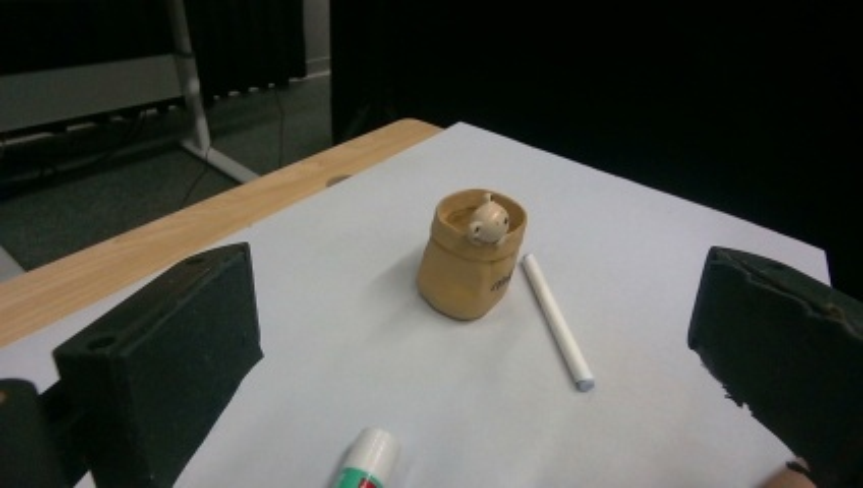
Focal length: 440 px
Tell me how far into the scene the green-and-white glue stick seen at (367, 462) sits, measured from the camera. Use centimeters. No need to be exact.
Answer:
23
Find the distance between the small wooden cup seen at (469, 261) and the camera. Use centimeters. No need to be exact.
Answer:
32
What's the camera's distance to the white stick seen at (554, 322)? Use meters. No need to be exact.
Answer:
0.35
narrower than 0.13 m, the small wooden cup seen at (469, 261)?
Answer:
Yes
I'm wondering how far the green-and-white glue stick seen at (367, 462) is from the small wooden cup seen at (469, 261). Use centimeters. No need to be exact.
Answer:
15
